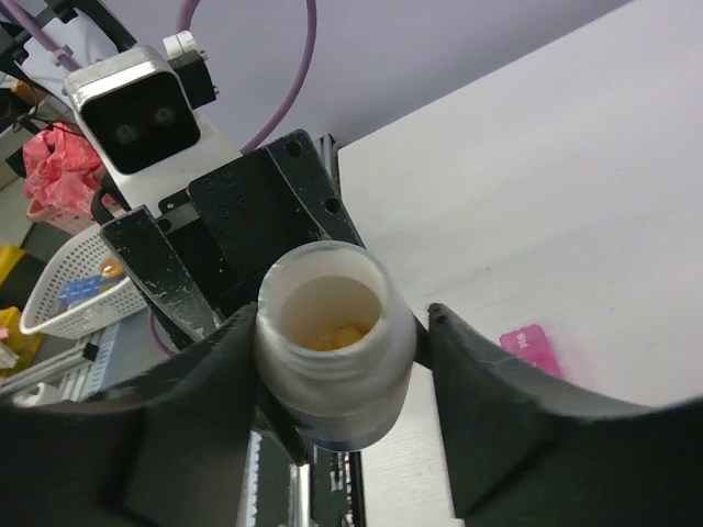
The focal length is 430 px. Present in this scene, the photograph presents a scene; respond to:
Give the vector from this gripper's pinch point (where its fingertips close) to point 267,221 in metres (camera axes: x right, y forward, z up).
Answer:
(-0.037, 0.051, 0.037)

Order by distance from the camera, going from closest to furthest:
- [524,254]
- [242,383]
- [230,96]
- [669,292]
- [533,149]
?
1. [242,383]
2. [669,292]
3. [524,254]
4. [533,149]
5. [230,96]

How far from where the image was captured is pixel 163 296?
0.16 meters

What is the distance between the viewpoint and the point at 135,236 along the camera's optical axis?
0.17 metres

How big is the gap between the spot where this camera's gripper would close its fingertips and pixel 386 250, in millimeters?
418

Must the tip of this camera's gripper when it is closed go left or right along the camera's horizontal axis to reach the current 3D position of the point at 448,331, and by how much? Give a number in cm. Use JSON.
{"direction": "right", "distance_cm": 2.8}

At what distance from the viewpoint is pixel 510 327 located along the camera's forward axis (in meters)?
0.42

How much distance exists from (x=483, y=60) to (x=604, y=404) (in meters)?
0.75

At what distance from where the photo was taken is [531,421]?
6.3 centimetres

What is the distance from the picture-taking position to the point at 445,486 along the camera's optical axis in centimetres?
37.5

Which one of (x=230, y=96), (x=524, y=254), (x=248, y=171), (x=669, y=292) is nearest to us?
(x=248, y=171)

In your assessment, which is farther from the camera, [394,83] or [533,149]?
[394,83]

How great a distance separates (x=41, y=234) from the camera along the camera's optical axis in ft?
11.77

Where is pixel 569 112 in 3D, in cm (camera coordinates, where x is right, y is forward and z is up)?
(27.5, 53.5, 19.2)

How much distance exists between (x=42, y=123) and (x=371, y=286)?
82.8 centimetres

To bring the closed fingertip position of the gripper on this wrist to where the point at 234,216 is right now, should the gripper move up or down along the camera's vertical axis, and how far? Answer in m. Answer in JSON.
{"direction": "up", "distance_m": 0.039}

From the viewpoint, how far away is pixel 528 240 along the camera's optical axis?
0.47m

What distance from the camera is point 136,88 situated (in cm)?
16.9

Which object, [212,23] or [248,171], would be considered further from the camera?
[212,23]

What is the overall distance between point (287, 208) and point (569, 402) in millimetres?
159

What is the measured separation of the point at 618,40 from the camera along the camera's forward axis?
0.56 m

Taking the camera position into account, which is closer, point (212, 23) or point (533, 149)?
point (533, 149)

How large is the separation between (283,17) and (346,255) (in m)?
0.64

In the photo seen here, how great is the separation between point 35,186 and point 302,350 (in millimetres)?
935

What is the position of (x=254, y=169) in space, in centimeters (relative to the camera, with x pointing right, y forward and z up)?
(-4.5, 19.8, 4.4)

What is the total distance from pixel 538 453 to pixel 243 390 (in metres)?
0.07

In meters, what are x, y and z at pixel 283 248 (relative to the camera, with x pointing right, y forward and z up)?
(-0.032, 0.203, 0.008)
